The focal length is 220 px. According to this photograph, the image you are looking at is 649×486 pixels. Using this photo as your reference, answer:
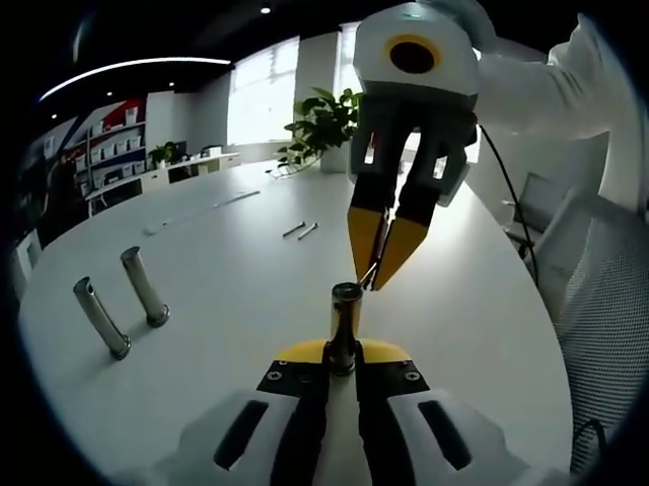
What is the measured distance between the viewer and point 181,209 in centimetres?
38.4

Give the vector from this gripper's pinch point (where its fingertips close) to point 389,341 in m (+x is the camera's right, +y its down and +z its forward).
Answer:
(0.033, 0.009, 0.024)

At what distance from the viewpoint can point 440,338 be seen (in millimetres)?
140

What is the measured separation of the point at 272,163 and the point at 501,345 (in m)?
1.19

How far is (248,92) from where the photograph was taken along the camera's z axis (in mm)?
2809

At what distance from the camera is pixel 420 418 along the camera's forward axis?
4.4 centimetres

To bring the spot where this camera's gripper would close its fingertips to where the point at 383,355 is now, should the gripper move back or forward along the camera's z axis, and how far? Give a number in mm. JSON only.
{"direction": "back", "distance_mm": 30}

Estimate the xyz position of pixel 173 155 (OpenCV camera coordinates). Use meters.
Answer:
(-2.560, -1.428, 2.385)

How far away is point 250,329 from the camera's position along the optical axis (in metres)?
0.14

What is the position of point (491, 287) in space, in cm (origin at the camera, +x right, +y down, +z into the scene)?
(17.3, 4.5, 19.6)

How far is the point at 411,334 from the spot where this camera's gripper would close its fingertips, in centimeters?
5.9

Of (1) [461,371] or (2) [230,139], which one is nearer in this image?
(1) [461,371]

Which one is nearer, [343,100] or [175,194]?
[175,194]

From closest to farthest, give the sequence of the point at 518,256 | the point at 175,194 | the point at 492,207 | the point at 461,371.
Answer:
the point at 461,371 < the point at 518,256 < the point at 175,194 < the point at 492,207

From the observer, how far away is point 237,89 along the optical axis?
9.430ft

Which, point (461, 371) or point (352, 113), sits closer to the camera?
point (461, 371)

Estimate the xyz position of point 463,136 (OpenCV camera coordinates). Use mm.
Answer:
(77, -68, 102)

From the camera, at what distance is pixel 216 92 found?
9.975 ft

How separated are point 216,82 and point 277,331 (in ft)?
16.89

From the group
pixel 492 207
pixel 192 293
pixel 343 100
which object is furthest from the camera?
pixel 492 207

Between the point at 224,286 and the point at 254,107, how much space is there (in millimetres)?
3866

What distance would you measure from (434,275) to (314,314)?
0.14 metres

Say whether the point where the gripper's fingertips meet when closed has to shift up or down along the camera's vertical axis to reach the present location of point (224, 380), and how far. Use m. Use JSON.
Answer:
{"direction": "down", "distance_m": 0.024}

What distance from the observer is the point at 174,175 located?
261.6cm

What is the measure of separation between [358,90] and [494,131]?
165.2cm

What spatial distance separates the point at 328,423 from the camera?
0.09 metres

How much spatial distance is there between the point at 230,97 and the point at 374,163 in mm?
4495
